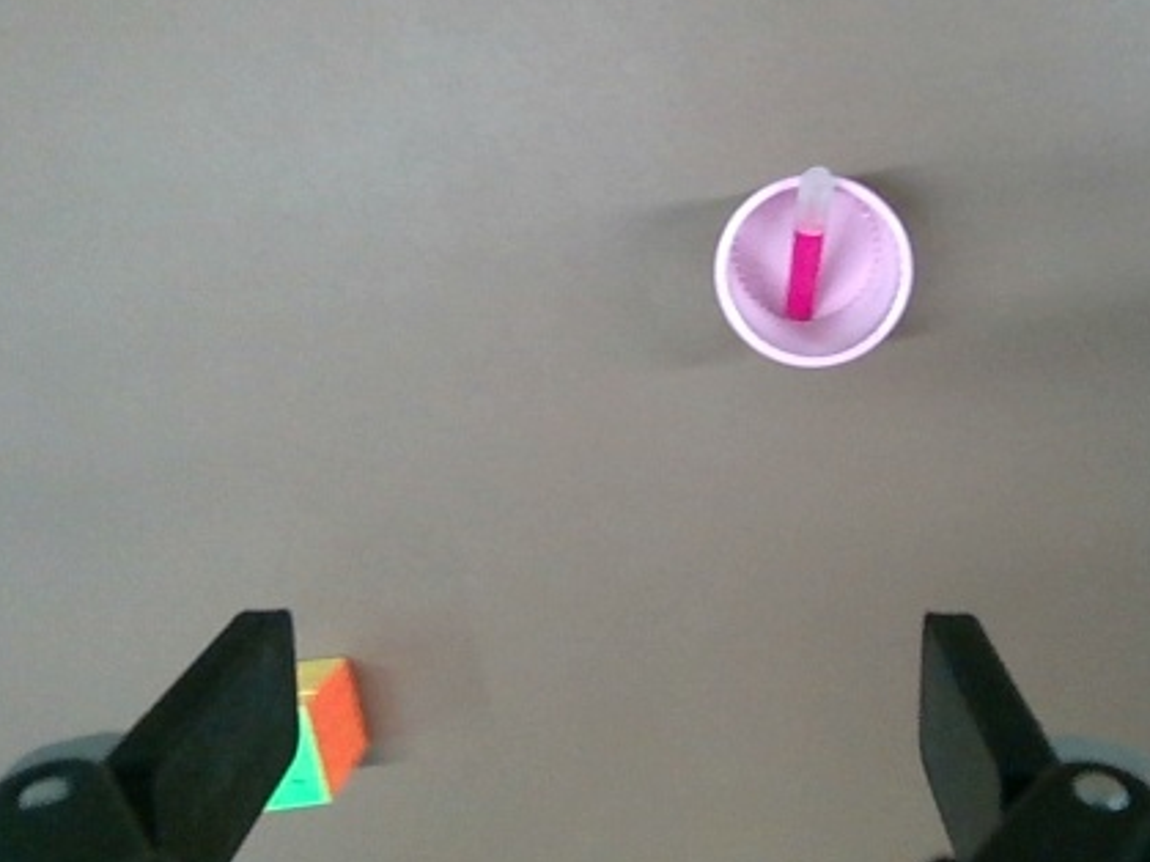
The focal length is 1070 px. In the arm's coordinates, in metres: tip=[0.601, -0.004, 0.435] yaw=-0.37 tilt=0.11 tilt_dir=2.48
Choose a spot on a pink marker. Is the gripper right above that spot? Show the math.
Pink marker: at (802, 259)
Spot straight below the gripper: (742, 339)
Offset right in the picture ~ 0.034 m
Offset up in the picture ~ 0.048 m
Picture right, in the arm's axes = (cos(yaw), sin(yaw)) = (cos(-0.37), sin(-0.37)) = (0.932, -0.362)
Picture up, in the arm's axes = (-sin(yaw), cos(yaw)) = (0.362, 0.932)
Move = offset right * picture right + offset up * picture up = 0.034 * (0.932, -0.362) + 0.048 * (0.362, 0.932) = (0.049, 0.032) m
Goal = tip + move = (0.601, -0.004) + (0.049, 0.032) = (0.650, 0.028) m
Distance to move = sqrt(0.049**2 + 0.032**2) = 0.059 m
Lined up (within 0.02 m)? 0.059 >= 0.02, so no
